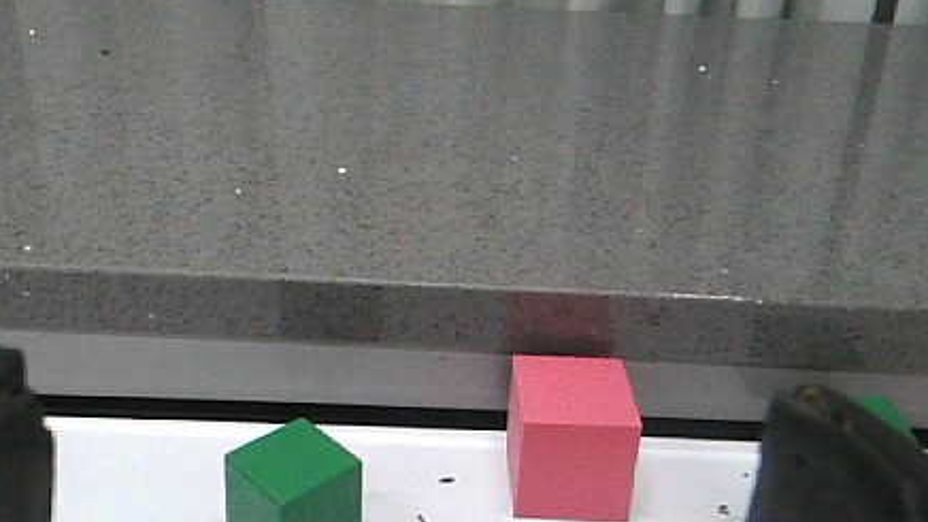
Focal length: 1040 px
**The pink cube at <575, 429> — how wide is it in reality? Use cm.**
Roughly 6.7 cm.

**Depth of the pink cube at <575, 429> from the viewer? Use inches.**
Maybe 20.0 in.

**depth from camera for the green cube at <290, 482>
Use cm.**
Looks like 47.9 cm.

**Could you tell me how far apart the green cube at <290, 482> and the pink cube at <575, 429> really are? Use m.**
Close to 0.139 m.

